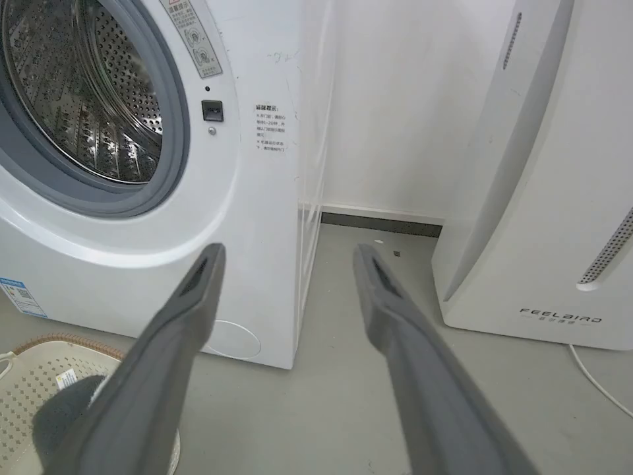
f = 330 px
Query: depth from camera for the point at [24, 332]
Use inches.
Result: 24.9 in
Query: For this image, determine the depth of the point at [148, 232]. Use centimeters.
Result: 45.6 cm
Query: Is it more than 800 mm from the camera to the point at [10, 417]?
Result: nope
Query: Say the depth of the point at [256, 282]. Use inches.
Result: 18.1 in
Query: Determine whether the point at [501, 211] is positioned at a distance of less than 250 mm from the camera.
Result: nope
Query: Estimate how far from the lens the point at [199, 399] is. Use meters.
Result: 0.564 m
